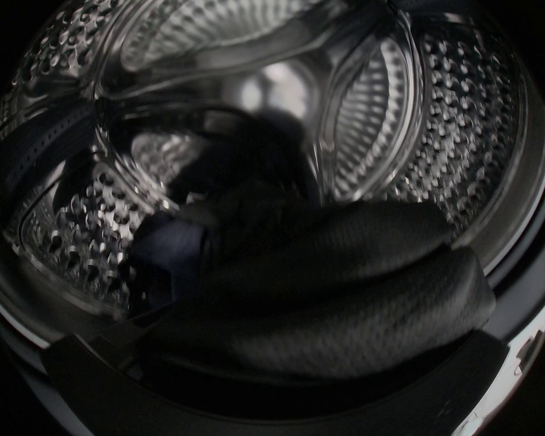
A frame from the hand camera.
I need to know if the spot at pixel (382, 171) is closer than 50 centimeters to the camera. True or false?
True
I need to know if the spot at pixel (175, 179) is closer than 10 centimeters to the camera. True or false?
False
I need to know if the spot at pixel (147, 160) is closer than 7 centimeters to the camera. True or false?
False
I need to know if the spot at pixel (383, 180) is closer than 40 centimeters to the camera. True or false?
True
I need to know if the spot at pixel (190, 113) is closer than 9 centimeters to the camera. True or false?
False
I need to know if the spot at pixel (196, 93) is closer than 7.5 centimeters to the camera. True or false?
False
